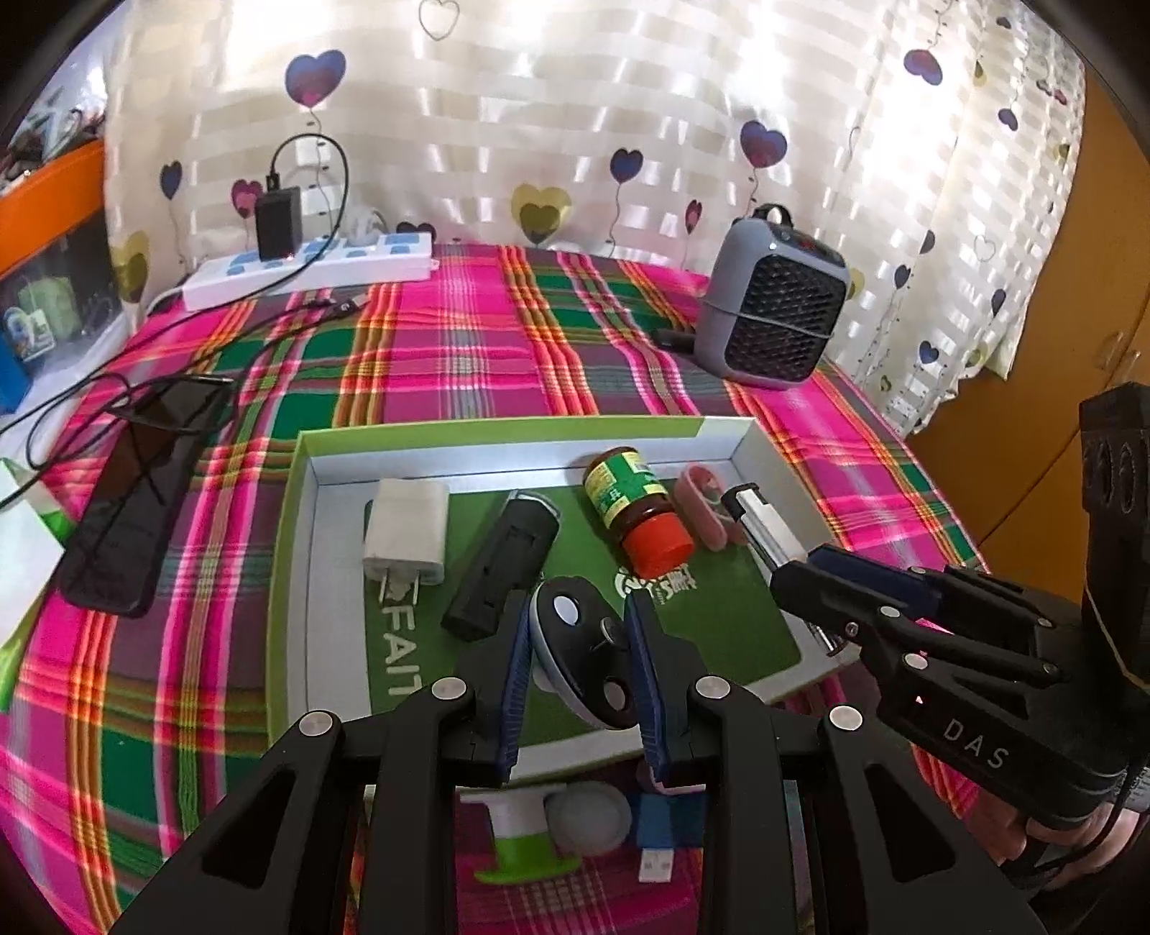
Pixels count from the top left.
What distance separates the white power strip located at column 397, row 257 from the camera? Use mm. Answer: 329 millimetres
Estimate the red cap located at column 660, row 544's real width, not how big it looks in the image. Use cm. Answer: 2.6 centimetres
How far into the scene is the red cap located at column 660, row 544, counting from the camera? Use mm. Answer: 176 millimetres
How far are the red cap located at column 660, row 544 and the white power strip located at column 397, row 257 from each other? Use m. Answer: 0.332 metres
